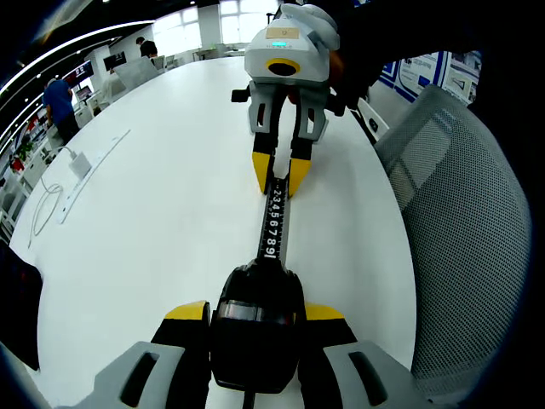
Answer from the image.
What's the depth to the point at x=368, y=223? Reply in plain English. The estimated depth of the point at x=368, y=223 from the camera is 193 mm.
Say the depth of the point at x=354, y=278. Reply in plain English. The camera sees the point at x=354, y=278 at a depth of 157 mm.
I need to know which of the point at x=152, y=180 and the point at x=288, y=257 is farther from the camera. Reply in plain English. Comparing the point at x=152, y=180 with the point at x=288, y=257, the object at greater depth is the point at x=152, y=180.
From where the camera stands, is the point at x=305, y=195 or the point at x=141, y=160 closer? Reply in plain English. Of the point at x=305, y=195 and the point at x=141, y=160, the lower depth value goes to the point at x=305, y=195.
